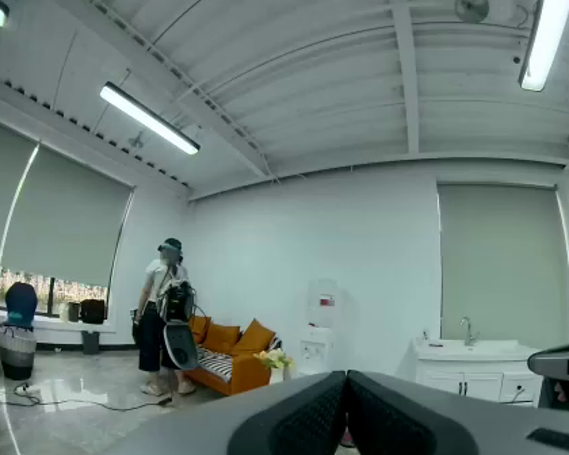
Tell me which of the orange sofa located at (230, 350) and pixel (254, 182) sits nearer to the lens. The orange sofa located at (230, 350).
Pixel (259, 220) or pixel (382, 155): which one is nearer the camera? Pixel (382, 155).
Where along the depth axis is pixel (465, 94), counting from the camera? 1.22 m.
